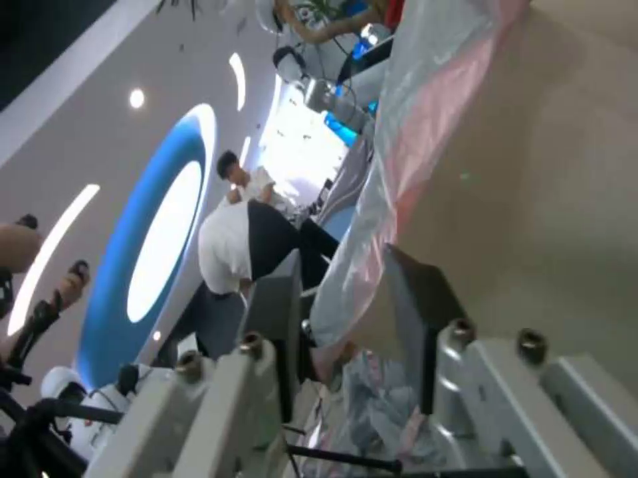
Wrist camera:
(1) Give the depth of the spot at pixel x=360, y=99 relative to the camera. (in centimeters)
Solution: 168.5 cm
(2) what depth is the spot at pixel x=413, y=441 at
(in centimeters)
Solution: 82.6 cm
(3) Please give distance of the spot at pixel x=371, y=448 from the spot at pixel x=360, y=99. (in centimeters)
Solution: 123.5 cm
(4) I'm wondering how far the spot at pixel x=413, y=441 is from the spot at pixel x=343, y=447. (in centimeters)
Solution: 39.7 cm
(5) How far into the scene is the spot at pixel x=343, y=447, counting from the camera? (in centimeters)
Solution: 115.1 cm
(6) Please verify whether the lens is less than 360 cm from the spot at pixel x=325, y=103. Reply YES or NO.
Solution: YES
